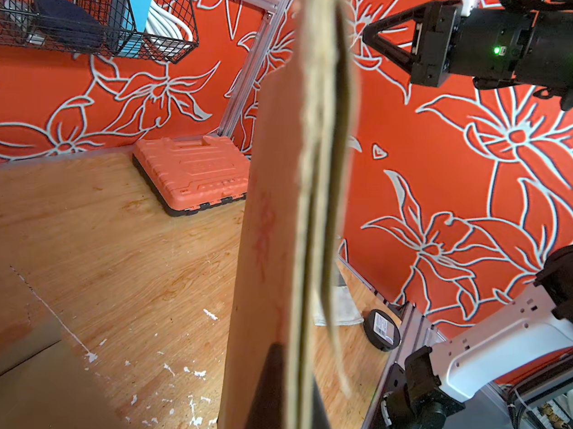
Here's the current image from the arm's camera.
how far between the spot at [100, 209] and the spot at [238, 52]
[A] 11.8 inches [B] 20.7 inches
B
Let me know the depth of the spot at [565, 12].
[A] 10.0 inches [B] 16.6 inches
A
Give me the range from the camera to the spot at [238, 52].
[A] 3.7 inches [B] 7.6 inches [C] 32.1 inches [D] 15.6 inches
C
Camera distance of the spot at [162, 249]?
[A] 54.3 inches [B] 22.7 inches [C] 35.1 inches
B
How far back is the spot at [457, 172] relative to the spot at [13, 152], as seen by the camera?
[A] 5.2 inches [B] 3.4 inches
A
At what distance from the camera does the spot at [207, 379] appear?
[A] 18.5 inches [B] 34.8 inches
A
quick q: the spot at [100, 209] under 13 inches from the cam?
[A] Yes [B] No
B
